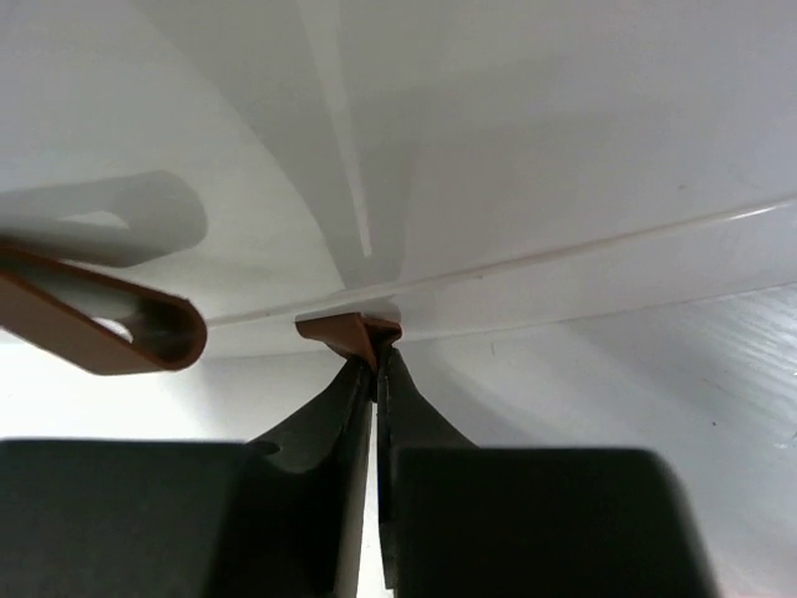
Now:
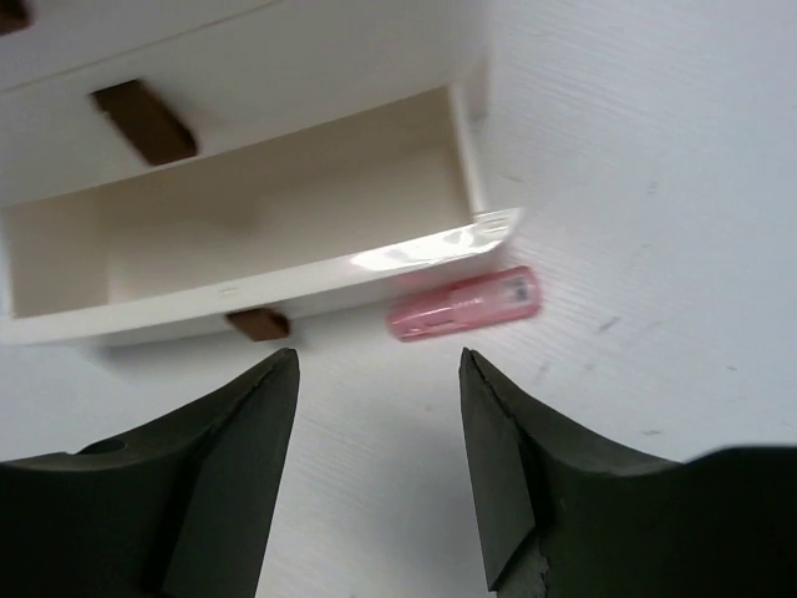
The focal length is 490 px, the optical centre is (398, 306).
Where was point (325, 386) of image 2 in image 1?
out of view
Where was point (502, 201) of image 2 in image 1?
out of view
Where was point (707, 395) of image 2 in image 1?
out of view
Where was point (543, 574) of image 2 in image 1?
on the gripper
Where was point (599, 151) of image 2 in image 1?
out of view
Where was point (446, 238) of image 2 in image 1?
out of view
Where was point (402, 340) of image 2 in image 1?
out of view
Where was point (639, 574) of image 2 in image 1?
on the gripper
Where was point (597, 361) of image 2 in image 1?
out of view
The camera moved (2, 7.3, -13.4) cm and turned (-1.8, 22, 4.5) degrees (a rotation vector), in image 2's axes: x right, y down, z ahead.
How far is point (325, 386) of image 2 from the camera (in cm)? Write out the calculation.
In image 1: out of view, so can't triangulate
Depth: about 28.7 cm
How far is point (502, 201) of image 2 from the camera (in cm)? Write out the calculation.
In image 1: out of view, so can't triangulate
Depth: about 27.8 cm
